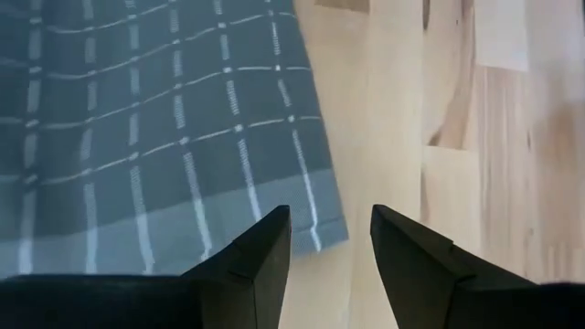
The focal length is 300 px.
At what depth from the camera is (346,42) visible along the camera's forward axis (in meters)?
0.232

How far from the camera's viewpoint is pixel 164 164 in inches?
7.17

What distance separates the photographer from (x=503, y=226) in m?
0.209

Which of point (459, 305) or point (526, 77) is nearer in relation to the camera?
point (459, 305)

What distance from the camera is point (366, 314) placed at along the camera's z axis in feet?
0.613

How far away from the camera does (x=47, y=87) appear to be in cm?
19.3

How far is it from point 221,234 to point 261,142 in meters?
0.062

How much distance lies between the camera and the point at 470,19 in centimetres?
24.9

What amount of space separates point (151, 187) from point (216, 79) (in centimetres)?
8.2

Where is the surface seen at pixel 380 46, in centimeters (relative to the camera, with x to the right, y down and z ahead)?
(6.8, -9.8, 23.4)

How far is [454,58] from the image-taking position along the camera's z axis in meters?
0.238

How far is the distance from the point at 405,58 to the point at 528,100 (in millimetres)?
106

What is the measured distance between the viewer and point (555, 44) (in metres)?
0.252

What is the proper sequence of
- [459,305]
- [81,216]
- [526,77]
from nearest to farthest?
[459,305]
[81,216]
[526,77]

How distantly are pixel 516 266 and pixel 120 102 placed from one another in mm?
292

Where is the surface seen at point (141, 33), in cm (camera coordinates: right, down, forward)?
(-11.0, -9.7, 21.0)

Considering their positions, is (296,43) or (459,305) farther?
(296,43)

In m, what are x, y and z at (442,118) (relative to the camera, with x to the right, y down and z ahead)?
(0.113, -0.039, 0.224)

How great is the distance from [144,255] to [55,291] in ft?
0.491

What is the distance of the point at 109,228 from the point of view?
0.566 ft

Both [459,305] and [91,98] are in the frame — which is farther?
[91,98]

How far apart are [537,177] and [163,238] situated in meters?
0.266

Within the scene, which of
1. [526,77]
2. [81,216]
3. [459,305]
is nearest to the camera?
[459,305]
